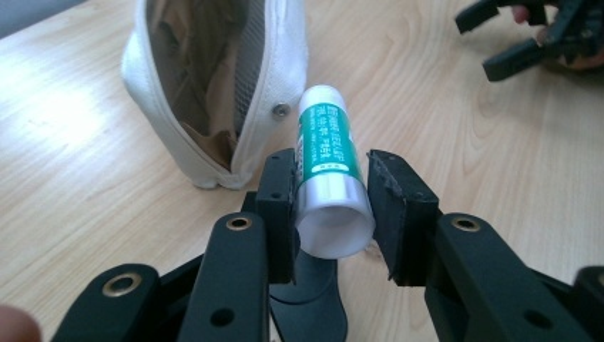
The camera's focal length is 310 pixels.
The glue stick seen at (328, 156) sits 105 mm from the camera.
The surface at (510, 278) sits 54 mm from the camera.
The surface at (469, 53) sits 344 mm from the camera.
